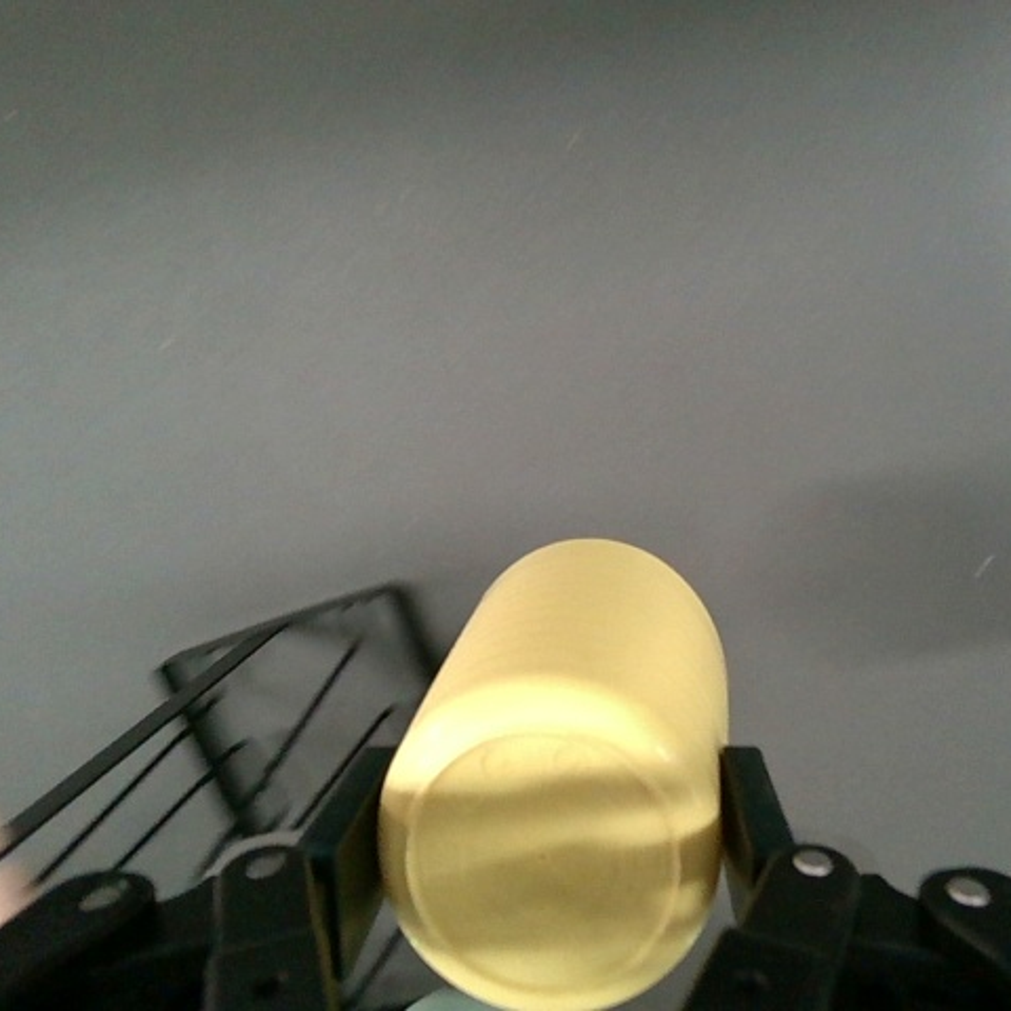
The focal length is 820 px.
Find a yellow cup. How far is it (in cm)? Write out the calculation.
Pixel: (552, 843)
Edges: (392, 766), (718, 783)
Size in the image = sqrt((718 - 392)^2 + (783 - 766)^2) = 326 px
Actual size ≈ 5.4 cm
Depth = focal length * actual size / size in the image = 820 * 5.4 / 326 = 13.6 cm
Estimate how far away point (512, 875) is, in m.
0.13
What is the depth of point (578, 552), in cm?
20.4
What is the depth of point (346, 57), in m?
0.33
